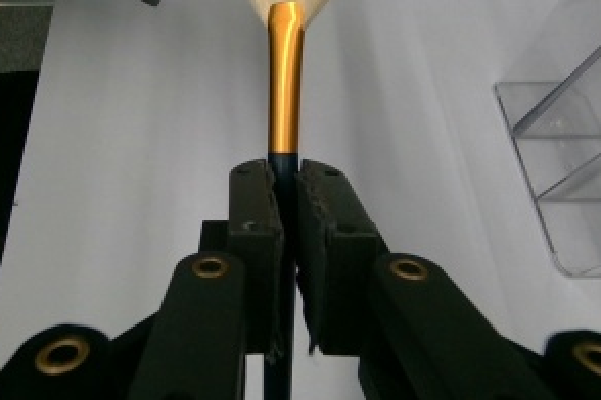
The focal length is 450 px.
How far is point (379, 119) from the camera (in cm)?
27.1
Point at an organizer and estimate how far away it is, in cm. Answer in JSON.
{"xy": [583, 90], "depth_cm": 20.7}
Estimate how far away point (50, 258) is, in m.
0.229
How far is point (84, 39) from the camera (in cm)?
30.0
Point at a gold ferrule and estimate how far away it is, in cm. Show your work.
Position in the image: (285, 13)
Opposite edges: (286, 3), (286, 152)
Size in the image = 152 − 3 = 149 px
Actual size ≈ 2.9 cm
Distance from the camera = focal length × actual size ÷ size in the image = 450 × 2.9 ÷ 149 = 8.8 cm
